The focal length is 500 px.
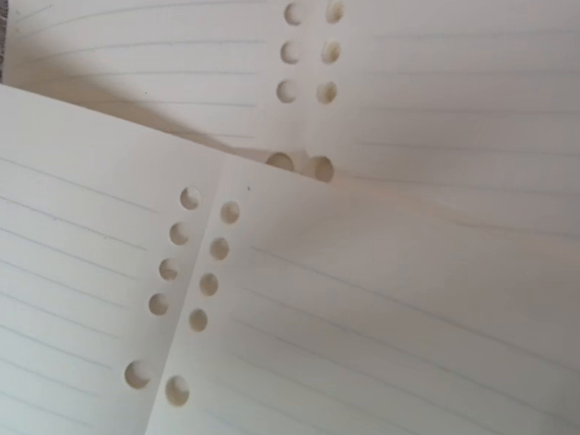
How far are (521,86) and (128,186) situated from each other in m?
0.112

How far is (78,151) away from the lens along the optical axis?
0.511 ft

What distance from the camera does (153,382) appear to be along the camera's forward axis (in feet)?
0.484

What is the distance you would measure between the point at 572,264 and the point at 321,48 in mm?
83

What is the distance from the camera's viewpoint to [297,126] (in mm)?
148

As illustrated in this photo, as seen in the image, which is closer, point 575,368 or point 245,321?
point 575,368

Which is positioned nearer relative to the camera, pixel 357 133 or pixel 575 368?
pixel 575 368

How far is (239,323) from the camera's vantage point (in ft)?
0.468

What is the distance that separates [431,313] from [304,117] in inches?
2.45

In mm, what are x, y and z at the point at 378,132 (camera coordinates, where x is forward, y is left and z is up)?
(140, -24, 22)

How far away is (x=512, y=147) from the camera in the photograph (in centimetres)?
12.7

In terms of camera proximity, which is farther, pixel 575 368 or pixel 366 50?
pixel 366 50

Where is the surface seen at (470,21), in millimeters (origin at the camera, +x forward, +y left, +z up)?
(132, -45, 46)

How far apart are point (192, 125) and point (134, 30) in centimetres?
4.2

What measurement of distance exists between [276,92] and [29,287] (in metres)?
0.096

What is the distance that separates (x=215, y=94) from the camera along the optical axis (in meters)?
0.158

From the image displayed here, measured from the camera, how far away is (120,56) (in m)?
0.175

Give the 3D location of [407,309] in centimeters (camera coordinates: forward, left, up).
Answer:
(13.0, -2.9, -2.2)

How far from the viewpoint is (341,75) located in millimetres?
144

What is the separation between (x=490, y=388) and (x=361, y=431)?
0.109 ft

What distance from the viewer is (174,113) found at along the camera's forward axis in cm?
16.4
